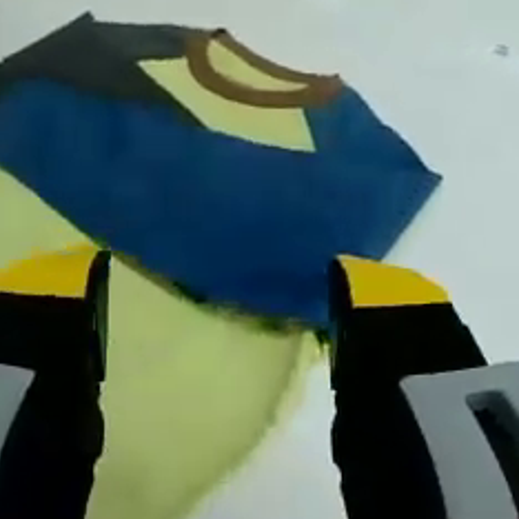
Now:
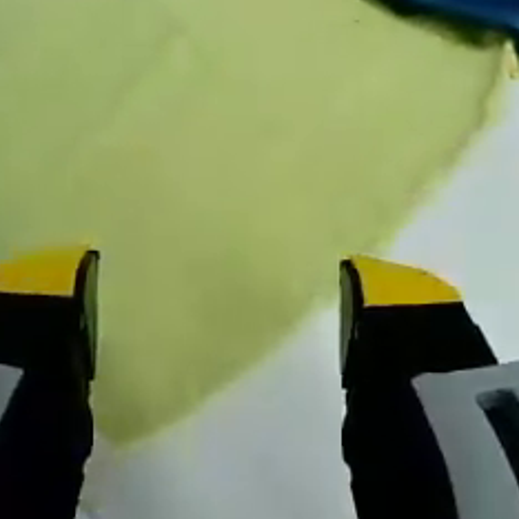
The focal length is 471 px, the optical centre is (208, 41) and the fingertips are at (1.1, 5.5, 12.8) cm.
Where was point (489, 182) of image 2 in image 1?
[271, 480]
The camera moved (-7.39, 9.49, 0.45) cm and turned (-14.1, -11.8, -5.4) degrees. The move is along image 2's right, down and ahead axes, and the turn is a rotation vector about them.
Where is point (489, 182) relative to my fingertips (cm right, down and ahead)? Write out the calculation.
In image 1: (271, 480)
Lens distortion: too large to triangulate
Depth by eye ≈ 16.6 cm
Right of the camera ≈ 11.8 cm
Down from the camera ≈ 6.0 cm
From the fingertips = (right, down, depth) − fingertips = (11.8, 6.0, 16.6) − (1.1, 5.5, 12.8) = (10.7, 0.5, 3.8) cm
Would closing now pinch that exact spot? no
